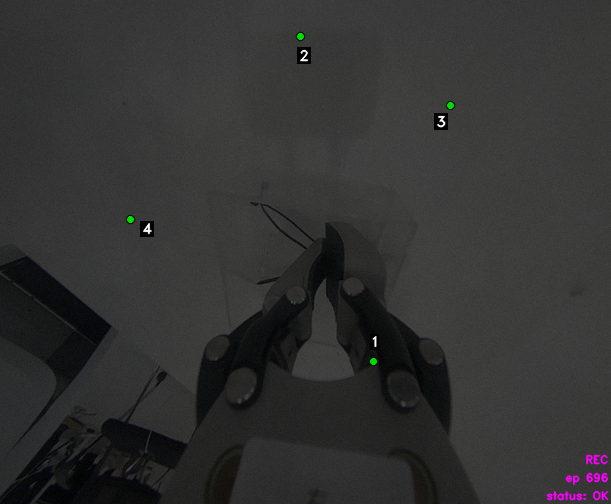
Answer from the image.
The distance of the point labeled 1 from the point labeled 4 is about 19 cm.
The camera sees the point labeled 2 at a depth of 10 cm.
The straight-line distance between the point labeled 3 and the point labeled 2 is 8 cm.
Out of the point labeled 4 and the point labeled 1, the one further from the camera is the point labeled 4.
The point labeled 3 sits 10 cm from the camera.
